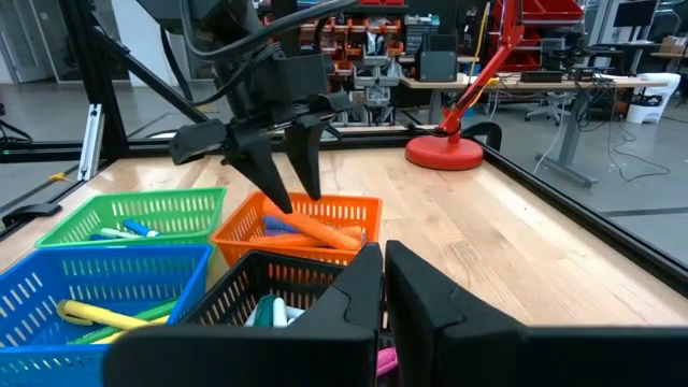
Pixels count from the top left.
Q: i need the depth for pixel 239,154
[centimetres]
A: 29.8 centimetres.
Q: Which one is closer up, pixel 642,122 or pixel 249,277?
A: Pixel 249,277.
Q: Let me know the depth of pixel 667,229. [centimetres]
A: 187.3 centimetres.
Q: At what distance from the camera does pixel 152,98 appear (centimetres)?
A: 436.7 centimetres.
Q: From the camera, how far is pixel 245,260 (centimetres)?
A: 29.2 centimetres.
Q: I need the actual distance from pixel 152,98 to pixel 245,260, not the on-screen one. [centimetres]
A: 487.2 centimetres.
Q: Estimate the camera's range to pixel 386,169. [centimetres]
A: 63.9 centimetres.
